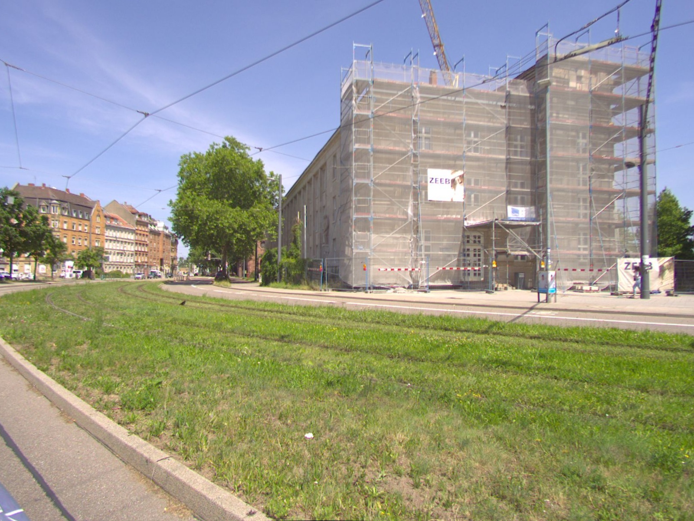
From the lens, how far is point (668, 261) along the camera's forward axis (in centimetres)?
2432

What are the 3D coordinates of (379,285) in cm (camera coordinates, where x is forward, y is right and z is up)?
(2731, 201, -153)

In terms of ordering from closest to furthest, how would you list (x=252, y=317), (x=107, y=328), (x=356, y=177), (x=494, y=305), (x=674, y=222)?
(x=107, y=328)
(x=252, y=317)
(x=494, y=305)
(x=356, y=177)
(x=674, y=222)

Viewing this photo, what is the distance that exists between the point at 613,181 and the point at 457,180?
10462 millimetres

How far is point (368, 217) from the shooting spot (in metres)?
25.7

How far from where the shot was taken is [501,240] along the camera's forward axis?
1179 inches

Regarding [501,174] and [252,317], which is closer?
[252,317]

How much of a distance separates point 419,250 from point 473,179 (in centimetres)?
705

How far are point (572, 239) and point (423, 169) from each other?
1094 centimetres

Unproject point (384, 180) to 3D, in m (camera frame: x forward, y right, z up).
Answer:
(27.76, 2.37, 4.92)

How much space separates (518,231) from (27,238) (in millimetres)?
56663

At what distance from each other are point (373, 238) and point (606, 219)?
55.3 feet

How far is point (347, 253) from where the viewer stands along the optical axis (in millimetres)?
26608

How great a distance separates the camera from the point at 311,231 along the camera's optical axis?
47.1 metres

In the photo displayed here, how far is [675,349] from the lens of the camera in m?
8.16

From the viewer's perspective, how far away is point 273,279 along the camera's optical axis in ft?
116

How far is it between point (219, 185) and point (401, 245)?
29119mm

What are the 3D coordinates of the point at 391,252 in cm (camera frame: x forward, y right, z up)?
(2608, 265, 50)

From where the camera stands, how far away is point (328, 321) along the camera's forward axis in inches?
476

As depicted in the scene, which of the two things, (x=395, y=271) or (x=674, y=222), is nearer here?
(x=395, y=271)

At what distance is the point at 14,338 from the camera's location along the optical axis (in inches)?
320

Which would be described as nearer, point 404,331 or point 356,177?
point 404,331

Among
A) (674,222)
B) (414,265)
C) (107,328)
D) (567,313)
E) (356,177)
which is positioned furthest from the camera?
(674,222)
